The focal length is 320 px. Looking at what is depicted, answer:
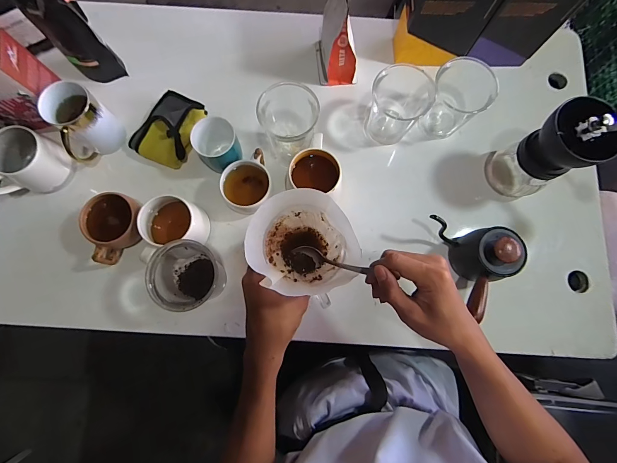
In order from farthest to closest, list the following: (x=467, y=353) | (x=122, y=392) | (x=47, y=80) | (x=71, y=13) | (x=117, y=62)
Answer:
(x=122, y=392)
(x=117, y=62)
(x=47, y=80)
(x=71, y=13)
(x=467, y=353)

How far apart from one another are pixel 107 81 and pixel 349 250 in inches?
21.39

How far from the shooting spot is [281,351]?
1.183 feet

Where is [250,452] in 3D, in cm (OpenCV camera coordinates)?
(-6.6, 25.2, 36.0)

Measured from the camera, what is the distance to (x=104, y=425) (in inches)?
50.85

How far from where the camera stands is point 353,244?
0.34 m

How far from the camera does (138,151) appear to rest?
0.52m

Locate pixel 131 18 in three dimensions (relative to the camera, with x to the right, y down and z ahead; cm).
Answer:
(-31.8, -38.4, 56.8)

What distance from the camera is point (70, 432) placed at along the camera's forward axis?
1.24 m

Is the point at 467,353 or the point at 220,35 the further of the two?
the point at 220,35

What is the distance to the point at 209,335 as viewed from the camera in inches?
19.60

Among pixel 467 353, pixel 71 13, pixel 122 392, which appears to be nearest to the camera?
pixel 467 353

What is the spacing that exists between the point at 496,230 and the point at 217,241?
16.40 inches

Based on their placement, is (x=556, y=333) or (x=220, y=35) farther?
(x=220, y=35)

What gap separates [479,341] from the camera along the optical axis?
315 millimetres

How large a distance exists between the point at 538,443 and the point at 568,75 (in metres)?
0.60

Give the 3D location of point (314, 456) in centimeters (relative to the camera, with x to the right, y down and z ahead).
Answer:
(0.7, 24.7, 34.6)

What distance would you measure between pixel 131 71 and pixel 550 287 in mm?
817

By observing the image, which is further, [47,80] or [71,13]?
[47,80]

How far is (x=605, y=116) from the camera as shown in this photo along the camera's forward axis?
1.221 feet

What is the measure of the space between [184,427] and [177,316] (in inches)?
51.69

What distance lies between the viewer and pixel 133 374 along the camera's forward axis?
56.60 inches

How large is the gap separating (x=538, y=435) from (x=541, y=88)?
1.864 feet
